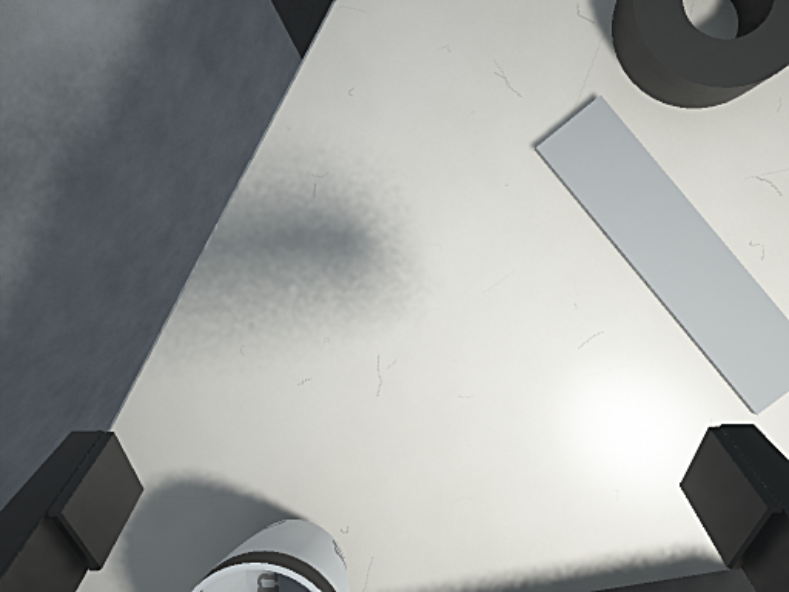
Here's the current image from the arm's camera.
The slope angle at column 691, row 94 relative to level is 90°.
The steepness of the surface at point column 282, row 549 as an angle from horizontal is 83°.
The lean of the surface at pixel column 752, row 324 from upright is 90°.
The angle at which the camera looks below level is 86°.
